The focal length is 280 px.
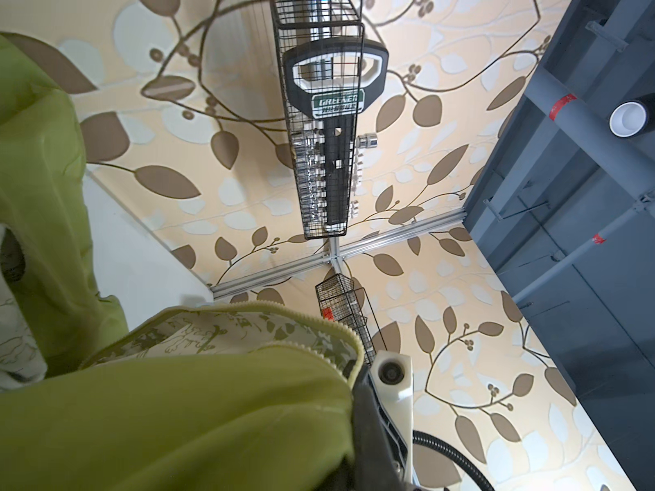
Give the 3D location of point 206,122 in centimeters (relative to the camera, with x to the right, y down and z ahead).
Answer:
(-21.3, -20.5, 50.8)

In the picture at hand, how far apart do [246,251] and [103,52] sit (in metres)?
0.52

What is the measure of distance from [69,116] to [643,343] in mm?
3669

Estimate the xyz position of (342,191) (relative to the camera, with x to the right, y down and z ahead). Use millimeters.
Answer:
(29, -91, 493)

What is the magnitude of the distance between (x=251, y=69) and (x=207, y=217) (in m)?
0.35

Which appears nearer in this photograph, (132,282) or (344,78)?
(344,78)

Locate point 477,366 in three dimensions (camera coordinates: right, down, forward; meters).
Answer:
(0.453, 0.339, 0.781)

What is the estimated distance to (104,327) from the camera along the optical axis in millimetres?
333

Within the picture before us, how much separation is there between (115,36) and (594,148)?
2.15 m

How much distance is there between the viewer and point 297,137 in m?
0.39

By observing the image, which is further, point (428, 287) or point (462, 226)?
point (462, 226)

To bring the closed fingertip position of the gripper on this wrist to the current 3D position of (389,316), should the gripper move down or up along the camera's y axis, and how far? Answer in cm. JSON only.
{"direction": "down", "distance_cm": 16.7}

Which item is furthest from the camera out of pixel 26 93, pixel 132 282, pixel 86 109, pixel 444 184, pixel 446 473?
pixel 444 184

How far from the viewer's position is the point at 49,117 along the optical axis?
0.35 m

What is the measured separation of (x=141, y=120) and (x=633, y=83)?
2977mm

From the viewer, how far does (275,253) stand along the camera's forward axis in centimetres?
89.6

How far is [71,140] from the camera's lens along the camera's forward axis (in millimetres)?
383

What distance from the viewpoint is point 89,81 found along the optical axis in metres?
0.42

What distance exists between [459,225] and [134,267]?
101.5 cm

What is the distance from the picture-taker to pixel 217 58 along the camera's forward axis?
437mm

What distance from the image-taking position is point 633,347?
2207 mm

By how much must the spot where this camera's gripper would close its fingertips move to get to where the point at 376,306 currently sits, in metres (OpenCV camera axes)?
(0.159, 0.139, 0.800)

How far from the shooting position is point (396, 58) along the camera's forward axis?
505mm

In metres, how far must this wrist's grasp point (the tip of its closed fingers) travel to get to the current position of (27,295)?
0.33

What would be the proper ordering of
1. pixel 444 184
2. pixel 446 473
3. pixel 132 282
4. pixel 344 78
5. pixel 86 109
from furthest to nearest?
pixel 444 184
pixel 446 473
pixel 132 282
pixel 86 109
pixel 344 78

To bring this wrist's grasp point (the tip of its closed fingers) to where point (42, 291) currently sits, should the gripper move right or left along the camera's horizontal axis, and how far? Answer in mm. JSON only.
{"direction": "left", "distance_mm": 268}
